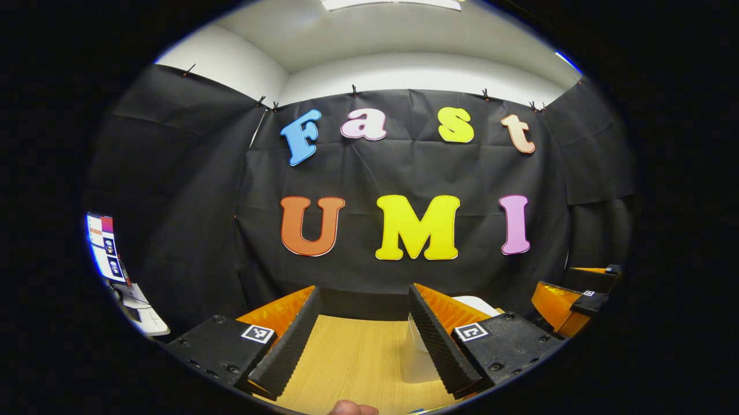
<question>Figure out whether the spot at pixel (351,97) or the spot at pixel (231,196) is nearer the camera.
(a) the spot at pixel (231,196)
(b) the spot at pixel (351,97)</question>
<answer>a</answer>
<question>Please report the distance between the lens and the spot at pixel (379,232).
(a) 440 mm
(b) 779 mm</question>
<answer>b</answer>
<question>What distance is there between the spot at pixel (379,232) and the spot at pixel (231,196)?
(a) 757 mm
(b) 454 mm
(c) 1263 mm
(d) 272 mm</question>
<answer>a</answer>
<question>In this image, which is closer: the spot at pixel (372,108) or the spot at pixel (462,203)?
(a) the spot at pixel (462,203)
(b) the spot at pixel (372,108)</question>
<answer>a</answer>
